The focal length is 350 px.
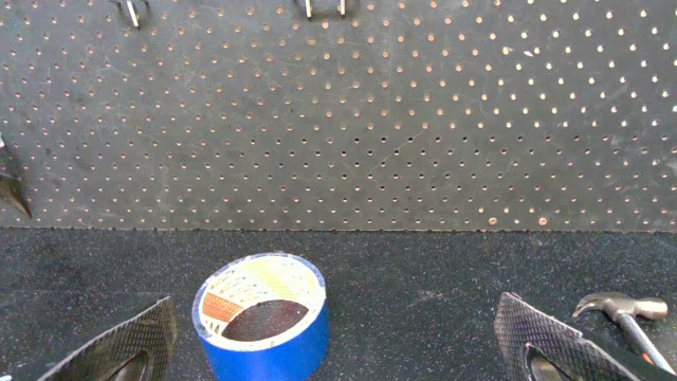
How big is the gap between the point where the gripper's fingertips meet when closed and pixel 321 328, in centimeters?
15.3

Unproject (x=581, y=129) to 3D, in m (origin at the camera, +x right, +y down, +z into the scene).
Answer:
(0.221, -0.058, 0.310)

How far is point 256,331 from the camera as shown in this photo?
0.273m

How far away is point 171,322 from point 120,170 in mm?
340

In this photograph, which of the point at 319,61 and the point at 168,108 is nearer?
the point at 319,61

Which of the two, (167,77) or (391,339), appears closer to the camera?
(391,339)

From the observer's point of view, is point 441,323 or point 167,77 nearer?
point 441,323

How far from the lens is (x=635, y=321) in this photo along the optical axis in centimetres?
25.0

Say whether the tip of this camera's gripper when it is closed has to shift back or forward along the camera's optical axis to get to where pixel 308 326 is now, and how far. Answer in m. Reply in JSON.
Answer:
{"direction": "forward", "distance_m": 0.121}

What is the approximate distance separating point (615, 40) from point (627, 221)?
180mm

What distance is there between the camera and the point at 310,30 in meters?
0.294

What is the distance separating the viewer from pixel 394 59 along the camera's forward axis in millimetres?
298

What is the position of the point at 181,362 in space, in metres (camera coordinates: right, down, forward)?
(-0.114, 0.124, 0.252)

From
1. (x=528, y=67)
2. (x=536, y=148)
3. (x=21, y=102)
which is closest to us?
(x=528, y=67)

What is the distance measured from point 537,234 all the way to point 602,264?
5.9cm

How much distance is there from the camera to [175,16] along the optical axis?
11.76 inches

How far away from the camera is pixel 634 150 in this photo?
315 mm

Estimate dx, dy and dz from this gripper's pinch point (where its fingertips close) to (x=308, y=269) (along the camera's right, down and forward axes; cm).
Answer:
(-2.2, 2.6, 16.2)

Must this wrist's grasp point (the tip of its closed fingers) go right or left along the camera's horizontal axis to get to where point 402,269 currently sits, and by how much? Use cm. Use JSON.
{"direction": "right", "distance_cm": 6.1}

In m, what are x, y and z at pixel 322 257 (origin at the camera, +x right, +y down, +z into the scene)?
(-0.014, 0.063, 0.343)

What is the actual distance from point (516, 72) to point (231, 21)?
9.78 inches

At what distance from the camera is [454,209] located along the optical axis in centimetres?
35.5

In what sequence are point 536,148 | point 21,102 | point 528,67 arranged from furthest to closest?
point 21,102, point 536,148, point 528,67

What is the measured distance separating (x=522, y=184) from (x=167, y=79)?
1.163ft

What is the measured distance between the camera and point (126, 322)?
7.8 centimetres

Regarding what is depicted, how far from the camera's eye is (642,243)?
13.22 inches

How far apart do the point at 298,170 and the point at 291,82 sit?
0.286 ft
